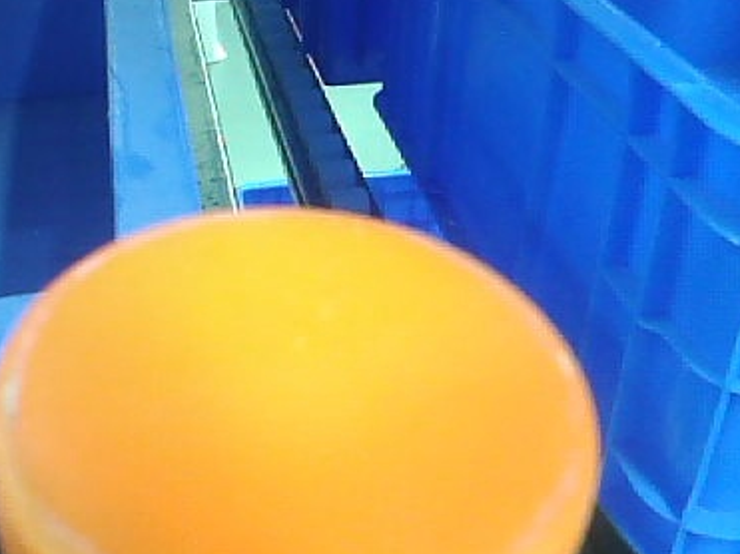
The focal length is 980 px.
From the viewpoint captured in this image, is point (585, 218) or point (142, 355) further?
point (585, 218)

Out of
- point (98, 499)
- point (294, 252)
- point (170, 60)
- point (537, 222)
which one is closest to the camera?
point (98, 499)

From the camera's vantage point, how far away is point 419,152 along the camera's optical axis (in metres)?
0.569

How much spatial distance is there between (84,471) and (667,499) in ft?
0.969

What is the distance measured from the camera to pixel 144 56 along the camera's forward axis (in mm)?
270

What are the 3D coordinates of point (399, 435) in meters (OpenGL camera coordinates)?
(0.002, -0.012, -0.076)

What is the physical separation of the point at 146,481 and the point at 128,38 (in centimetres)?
23.2

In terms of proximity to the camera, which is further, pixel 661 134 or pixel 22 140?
pixel 22 140

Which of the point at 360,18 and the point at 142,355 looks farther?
the point at 360,18

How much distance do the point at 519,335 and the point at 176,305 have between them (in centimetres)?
2.9

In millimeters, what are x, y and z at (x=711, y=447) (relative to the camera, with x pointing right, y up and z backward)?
(101, -51, -312)

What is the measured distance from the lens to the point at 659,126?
31.5cm

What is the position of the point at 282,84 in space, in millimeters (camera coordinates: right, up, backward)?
(-57, 126, -637)

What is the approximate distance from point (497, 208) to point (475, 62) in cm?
6.9

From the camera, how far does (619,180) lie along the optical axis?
1.091 feet

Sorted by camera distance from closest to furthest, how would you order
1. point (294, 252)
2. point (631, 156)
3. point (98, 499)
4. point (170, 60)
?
point (98, 499) < point (294, 252) < point (170, 60) < point (631, 156)

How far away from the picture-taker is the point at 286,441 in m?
0.074

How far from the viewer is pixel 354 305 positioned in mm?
85

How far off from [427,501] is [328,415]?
1.0cm

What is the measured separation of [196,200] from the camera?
212 millimetres

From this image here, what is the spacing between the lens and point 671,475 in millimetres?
331

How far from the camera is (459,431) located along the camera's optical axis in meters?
0.077
